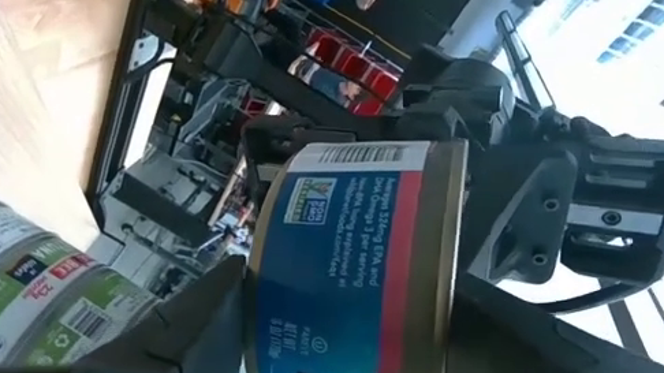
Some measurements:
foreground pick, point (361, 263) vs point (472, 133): point (361, 263)
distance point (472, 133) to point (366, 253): 4.5 inches
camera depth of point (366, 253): 3.6 inches
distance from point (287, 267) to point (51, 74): 20.3 inches
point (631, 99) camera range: 148.3 inches
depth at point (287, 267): 3.7 inches
